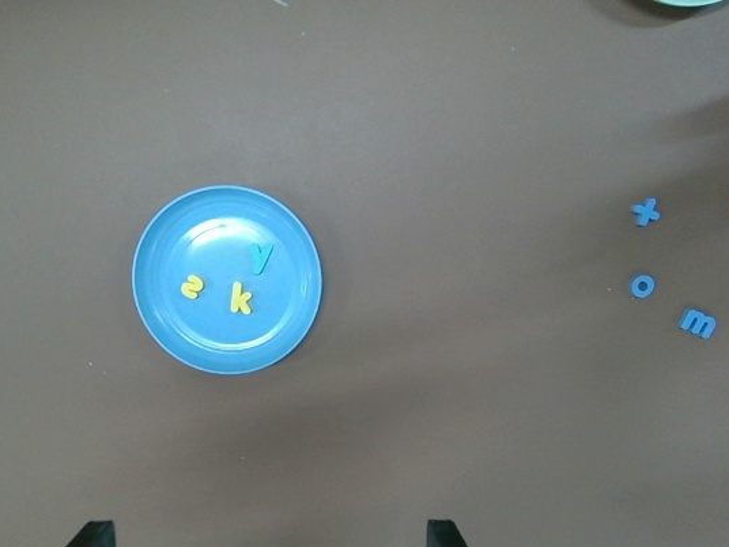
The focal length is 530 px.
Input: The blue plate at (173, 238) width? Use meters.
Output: approx. 0.200m
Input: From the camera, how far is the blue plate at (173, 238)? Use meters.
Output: approx. 0.556m
